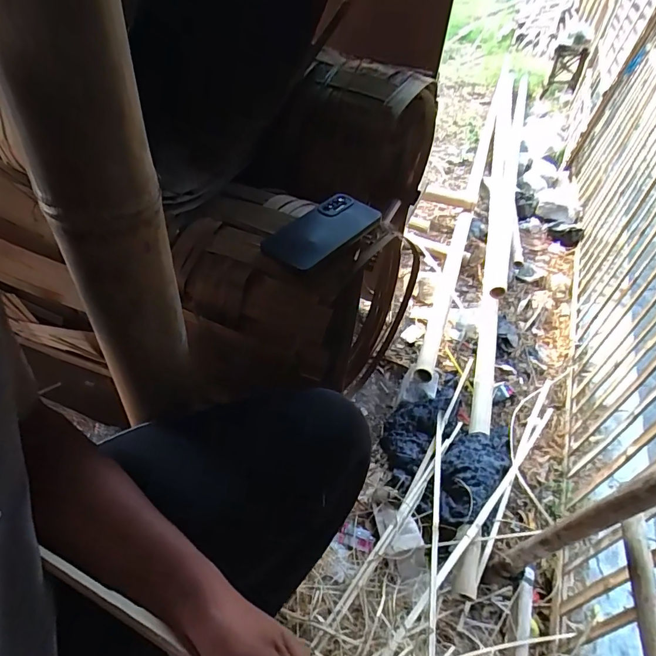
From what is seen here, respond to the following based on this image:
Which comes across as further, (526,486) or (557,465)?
(557,465)

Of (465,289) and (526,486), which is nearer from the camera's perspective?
(526,486)

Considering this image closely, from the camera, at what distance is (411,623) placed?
101.2 cm

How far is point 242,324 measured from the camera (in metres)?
0.51

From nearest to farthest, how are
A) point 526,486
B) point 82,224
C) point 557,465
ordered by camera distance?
point 82,224 → point 526,486 → point 557,465

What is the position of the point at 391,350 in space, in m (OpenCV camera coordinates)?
(0.247, 0.090, 1.755)

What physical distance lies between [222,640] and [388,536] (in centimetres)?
98.0

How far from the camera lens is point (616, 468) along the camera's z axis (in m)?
1.17

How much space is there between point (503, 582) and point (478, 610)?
113 millimetres

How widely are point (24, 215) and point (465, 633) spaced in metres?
1.26

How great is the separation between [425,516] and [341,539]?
24.4 centimetres

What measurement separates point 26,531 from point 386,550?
102.6cm

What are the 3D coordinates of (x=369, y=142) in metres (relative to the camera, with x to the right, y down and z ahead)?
(0.077, -0.354, 0.851)

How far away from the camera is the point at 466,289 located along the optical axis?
2.15m

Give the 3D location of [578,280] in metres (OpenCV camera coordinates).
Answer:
(1.317, -0.249, 2.401)

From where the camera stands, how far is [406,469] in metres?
1.33

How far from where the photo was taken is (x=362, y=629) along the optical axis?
992 millimetres

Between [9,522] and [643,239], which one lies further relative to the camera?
[643,239]

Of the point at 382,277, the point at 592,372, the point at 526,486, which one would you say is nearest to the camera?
the point at 382,277

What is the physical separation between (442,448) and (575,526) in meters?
0.51

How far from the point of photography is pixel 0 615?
0.28m

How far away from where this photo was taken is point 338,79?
2.626ft

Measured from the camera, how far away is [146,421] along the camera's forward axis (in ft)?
1.50
